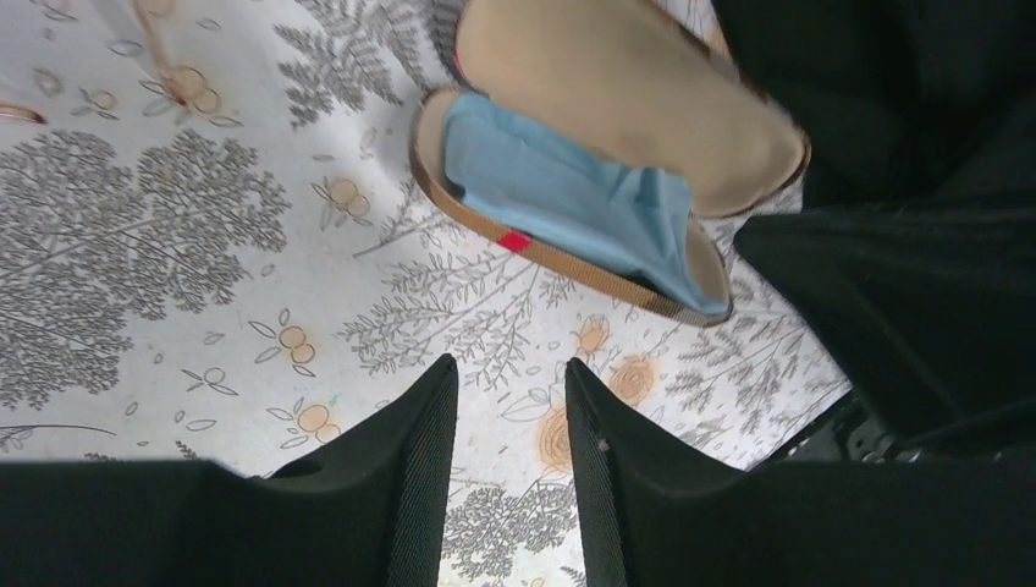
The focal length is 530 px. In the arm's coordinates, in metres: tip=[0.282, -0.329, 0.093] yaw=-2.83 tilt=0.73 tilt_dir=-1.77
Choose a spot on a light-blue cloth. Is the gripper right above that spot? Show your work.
Light-blue cloth: pixel (606, 210)
Where the gripper would land: (435, 296)
Gap right in the image ≈ 0.065 m
Gap up in the image ≈ 0.037 m
Image right, in the arm's axes = (cos(yaw), sin(yaw)) = (cos(-2.83), sin(-2.83)) = (-0.952, -0.307)
Image up, in the arm's axes = (-sin(yaw), cos(yaw)) = (0.307, -0.952)
Move = gap right × image right + gap up × image up = 0.065 × (-0.952, -0.307) + 0.037 × (0.307, -0.952) = (-0.051, -0.055) m
Goal = tip + move = (0.282, -0.329) + (-0.051, -0.055) = (0.231, -0.384) m
Distance to move = √((-0.051)² + (-0.055)²) = 0.075 m
Lined up (within 0.02 m)? 0.075 ≥ 0.02, so no
